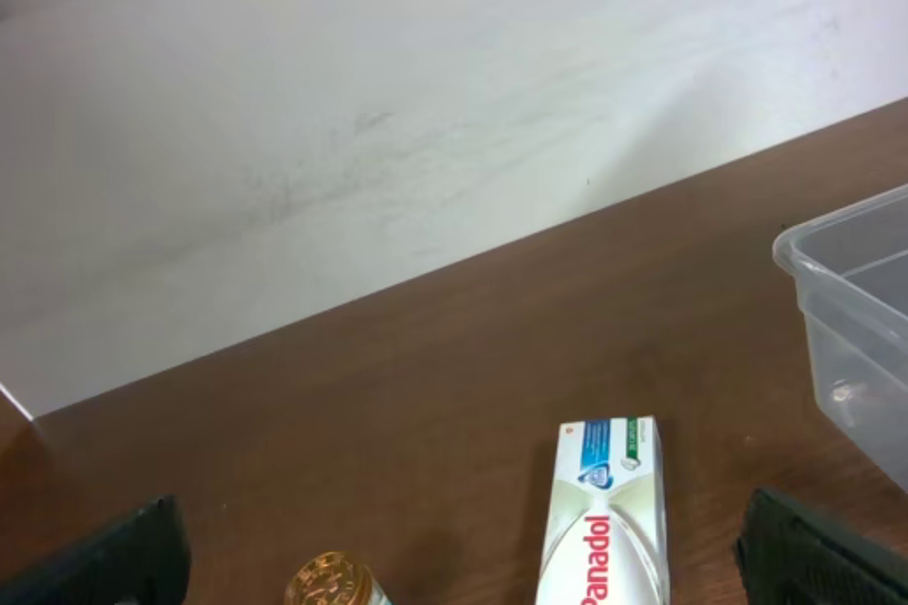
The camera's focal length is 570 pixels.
1. If each half of the frame held a separate inventory, which half's inventory, right or left, would contain the box at x=602, y=581?
right
2. Would the box at x=602, y=581 sit on the left once the photo is rotated through 180 degrees?
yes
